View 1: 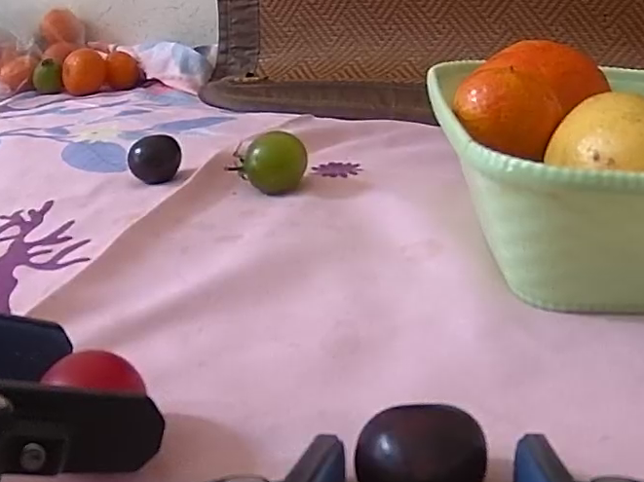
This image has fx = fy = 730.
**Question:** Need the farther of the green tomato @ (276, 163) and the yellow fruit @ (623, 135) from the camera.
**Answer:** The green tomato.

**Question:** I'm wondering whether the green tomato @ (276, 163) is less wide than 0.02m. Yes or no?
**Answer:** No.

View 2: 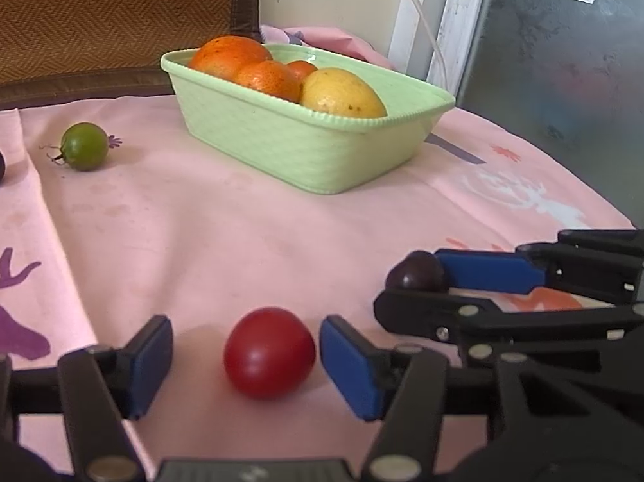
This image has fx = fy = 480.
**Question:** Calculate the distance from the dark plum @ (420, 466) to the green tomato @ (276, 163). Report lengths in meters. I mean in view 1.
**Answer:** 0.198m.

